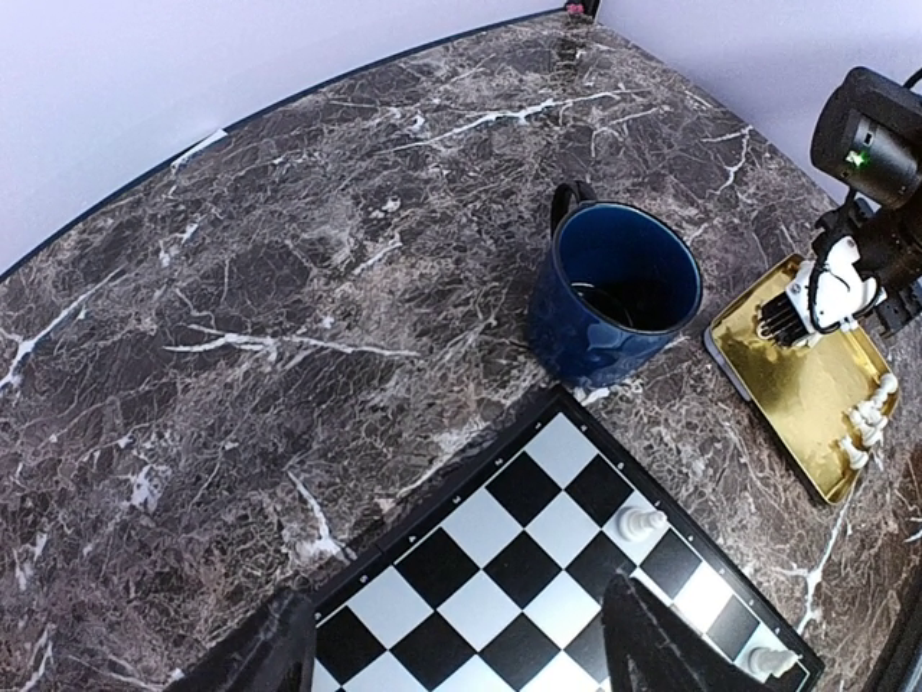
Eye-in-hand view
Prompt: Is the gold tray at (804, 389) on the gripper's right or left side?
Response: For alignment with the gold tray at (804, 389), the direction of travel is right.

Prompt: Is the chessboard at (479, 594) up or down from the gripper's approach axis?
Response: To aim directly at the chessboard at (479, 594), the end effector must shift, in its own frame, down.

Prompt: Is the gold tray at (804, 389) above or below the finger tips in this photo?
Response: In the photo, the gold tray at (804, 389) is above the finger tips.

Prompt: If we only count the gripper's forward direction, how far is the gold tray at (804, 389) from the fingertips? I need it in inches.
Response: The forward offset of the gold tray at (804, 389) from the gripper's fingertips along the approach axis is 8.7 inches.

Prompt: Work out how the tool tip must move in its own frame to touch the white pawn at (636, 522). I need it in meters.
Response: The fingertips will meet the white pawn at (636, 522) after a gripper-frame move of 0.100 meters right, 0.101 meters down and 0.126 meters forward.

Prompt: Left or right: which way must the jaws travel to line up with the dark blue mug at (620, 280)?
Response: In this image, the dark blue mug at (620, 280) sits on the gripper's right.

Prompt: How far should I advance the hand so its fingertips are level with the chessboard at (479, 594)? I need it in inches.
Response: The approach-axis offset between the TCP and the chessboard at (479, 594) is 3.9 inches.

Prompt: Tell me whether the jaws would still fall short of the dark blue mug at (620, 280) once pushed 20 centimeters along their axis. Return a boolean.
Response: true

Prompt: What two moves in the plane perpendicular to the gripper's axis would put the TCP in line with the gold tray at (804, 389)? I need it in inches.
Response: The alignment correction needed for the gold tray at (804, 389) in gripper coordinates is 11.0 inches right and 3.0 inches down.

